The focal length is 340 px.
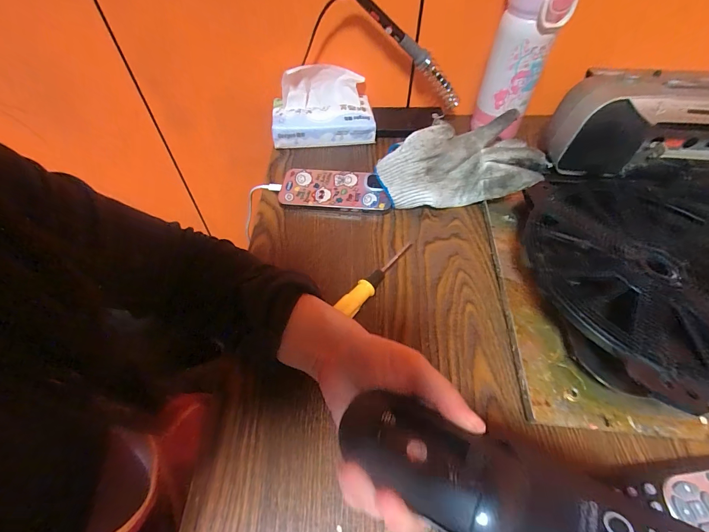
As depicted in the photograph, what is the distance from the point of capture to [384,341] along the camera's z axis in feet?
0.707

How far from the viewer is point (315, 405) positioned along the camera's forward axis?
288mm

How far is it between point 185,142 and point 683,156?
2.595 ft

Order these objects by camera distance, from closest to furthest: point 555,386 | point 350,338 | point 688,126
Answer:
point 350,338
point 555,386
point 688,126

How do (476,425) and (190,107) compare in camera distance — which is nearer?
(476,425)

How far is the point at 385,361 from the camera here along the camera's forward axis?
20.9cm

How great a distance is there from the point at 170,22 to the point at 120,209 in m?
0.394

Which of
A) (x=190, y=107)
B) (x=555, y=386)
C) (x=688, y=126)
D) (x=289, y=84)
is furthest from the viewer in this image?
(x=190, y=107)

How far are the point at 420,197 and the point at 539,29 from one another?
21.6cm

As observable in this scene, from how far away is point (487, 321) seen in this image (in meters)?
0.330

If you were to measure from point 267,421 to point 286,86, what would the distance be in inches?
17.47

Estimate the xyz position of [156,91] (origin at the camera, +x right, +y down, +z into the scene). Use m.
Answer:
(-0.357, -0.315, 0.605)

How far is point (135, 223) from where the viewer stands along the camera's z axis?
280 millimetres

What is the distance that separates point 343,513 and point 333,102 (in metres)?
0.499

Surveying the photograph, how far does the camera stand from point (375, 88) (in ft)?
2.149

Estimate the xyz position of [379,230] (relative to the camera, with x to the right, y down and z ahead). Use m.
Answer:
(0.031, -0.043, 0.409)

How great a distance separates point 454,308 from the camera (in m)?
0.343

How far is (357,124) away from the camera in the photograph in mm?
486

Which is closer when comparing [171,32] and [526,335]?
[526,335]

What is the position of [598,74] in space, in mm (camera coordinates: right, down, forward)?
(291, -229, 400)

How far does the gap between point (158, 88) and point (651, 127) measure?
2.427 ft

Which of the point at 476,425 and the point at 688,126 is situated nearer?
the point at 476,425

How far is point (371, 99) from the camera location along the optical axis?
2.275 ft
